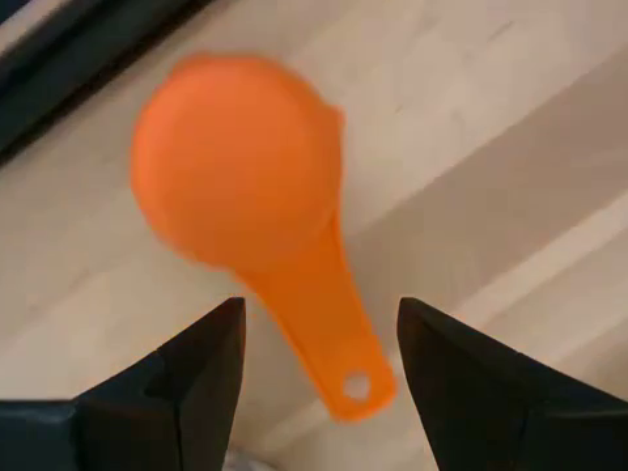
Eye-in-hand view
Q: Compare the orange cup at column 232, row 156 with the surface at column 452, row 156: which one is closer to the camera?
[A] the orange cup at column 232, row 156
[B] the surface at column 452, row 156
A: A
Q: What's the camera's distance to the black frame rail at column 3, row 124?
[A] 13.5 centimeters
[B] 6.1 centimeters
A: A
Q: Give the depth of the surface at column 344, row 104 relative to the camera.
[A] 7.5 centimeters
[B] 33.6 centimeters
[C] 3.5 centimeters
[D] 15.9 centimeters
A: D
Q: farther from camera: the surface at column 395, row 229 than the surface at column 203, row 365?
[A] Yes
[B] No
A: A
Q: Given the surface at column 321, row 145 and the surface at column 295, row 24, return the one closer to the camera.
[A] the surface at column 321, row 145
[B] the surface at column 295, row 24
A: A
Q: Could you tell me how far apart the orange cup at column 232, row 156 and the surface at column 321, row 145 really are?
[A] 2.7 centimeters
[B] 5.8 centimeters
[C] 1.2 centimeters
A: A
